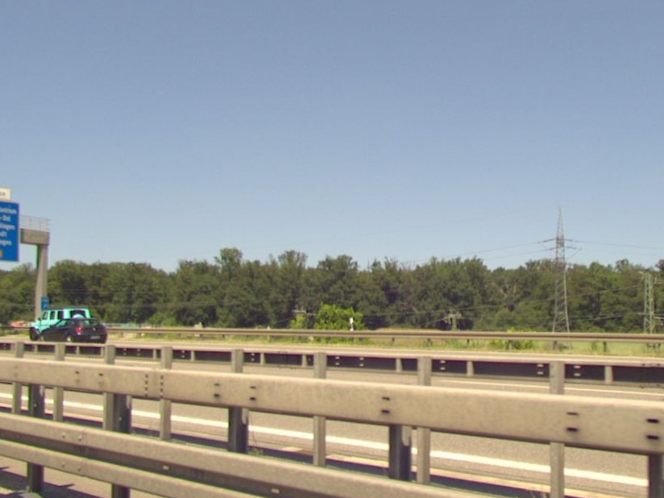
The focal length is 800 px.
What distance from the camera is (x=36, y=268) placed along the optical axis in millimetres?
61035

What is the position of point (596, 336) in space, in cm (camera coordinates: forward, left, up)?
(2815, -951, -305)

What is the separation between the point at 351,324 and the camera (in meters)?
36.5

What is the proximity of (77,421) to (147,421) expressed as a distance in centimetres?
107

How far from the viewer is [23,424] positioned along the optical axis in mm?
12053

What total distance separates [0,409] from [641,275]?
176 feet

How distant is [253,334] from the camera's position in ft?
135

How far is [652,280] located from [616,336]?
3395cm

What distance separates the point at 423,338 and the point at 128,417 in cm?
2175

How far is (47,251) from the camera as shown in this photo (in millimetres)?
61267

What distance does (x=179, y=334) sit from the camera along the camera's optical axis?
45.7 metres

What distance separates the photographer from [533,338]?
29811 mm

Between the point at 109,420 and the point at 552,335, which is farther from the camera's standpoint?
the point at 552,335

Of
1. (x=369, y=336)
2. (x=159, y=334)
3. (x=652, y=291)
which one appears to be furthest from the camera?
(x=652, y=291)

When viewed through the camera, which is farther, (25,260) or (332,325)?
(25,260)

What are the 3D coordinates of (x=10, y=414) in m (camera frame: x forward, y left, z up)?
(13.52, 5.30, -2.69)

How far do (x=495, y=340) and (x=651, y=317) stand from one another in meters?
31.8

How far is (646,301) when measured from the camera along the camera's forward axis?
58257 millimetres

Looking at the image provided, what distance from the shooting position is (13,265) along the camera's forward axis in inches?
2316

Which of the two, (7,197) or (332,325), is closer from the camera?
(332,325)

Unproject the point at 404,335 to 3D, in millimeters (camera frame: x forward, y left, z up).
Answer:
(34156, -3166, -3653)

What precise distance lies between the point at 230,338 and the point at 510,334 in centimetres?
1498

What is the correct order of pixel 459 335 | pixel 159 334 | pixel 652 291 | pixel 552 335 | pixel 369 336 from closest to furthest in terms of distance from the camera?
1. pixel 552 335
2. pixel 459 335
3. pixel 369 336
4. pixel 159 334
5. pixel 652 291
